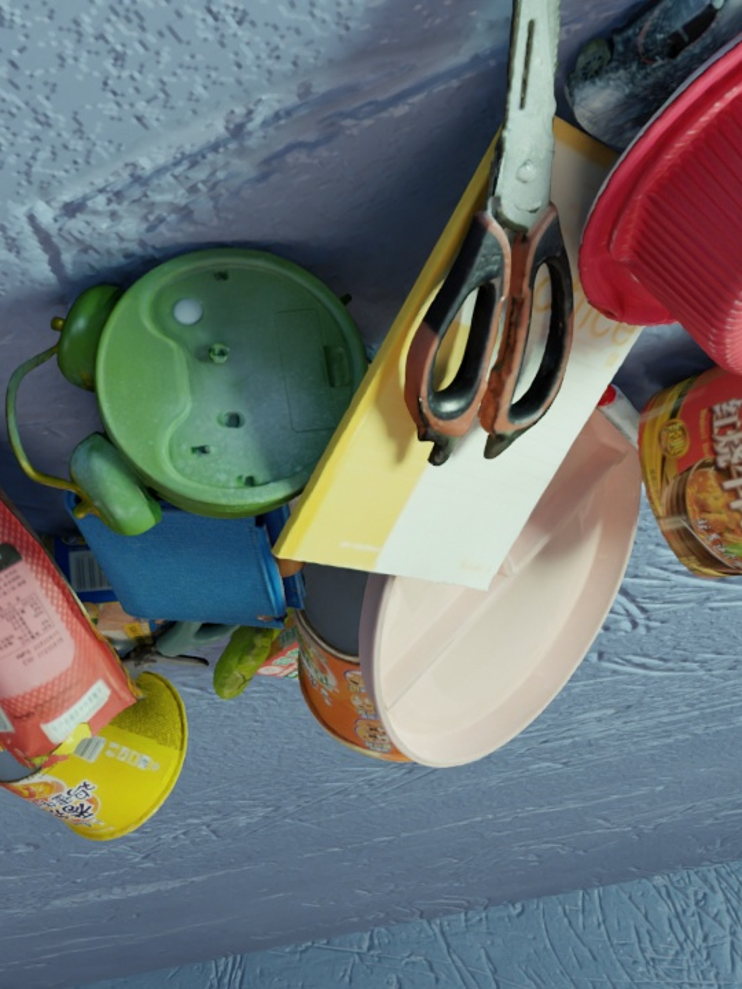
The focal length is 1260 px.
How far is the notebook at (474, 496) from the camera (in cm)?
54.3
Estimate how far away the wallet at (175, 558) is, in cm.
63.9
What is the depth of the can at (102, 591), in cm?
80.9
